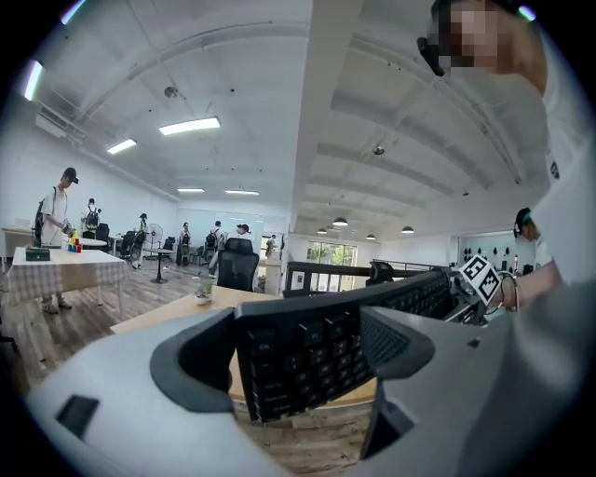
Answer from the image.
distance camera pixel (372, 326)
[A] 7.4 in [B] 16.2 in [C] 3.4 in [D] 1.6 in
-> [C]
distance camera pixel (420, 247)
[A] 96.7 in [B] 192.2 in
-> [B]
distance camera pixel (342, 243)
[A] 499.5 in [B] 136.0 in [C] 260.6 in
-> [C]
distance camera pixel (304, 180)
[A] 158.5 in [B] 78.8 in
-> [B]
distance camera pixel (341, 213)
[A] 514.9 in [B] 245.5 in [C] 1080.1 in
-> [B]
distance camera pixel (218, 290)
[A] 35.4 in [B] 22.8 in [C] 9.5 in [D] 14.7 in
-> [A]
